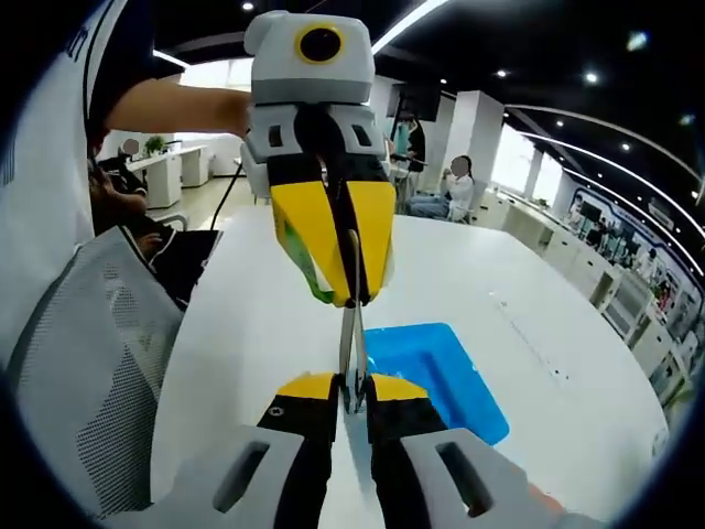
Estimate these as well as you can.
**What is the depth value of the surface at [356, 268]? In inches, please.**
about 3 in

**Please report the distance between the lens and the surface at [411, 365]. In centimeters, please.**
about 28 cm

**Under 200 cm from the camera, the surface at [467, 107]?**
no

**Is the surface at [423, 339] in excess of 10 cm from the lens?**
yes

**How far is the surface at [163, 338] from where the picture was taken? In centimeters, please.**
about 23 cm

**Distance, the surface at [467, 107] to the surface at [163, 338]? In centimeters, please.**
about 477 cm

